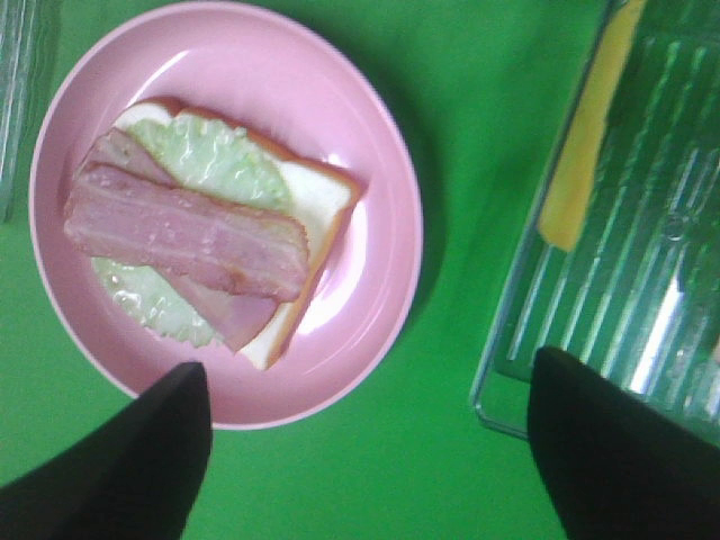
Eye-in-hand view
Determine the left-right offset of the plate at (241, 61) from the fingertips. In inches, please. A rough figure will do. 2 in left.
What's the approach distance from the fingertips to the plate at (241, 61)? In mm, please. 198 mm.
